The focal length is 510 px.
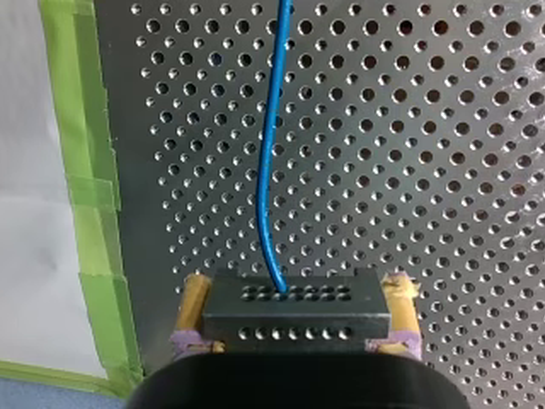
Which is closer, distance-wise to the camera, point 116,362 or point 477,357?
point 477,357

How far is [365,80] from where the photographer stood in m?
0.321

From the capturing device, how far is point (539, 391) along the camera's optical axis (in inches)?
15.62

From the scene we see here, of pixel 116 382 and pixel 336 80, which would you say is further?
pixel 116 382

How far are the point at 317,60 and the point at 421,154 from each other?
3.63 inches

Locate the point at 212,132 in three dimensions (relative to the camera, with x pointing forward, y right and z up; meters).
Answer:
(0.364, -0.042, 0.051)

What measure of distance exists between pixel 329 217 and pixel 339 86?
0.096m

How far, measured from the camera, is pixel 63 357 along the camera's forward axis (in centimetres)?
50.7

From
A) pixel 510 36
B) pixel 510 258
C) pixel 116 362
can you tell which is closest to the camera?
pixel 510 36

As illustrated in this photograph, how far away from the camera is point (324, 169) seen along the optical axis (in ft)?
1.166

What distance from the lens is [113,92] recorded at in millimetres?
363

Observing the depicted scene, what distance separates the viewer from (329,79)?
326 mm

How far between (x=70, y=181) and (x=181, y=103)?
4.61 inches

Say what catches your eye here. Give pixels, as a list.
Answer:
- blue cable [268, 171]
- black connector block [295, 307]

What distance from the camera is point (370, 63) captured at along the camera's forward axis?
320 mm

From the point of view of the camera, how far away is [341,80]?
0.324m

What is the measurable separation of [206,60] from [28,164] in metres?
0.173

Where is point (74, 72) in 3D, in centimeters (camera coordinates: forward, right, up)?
(35.8, -13.5, 9.0)
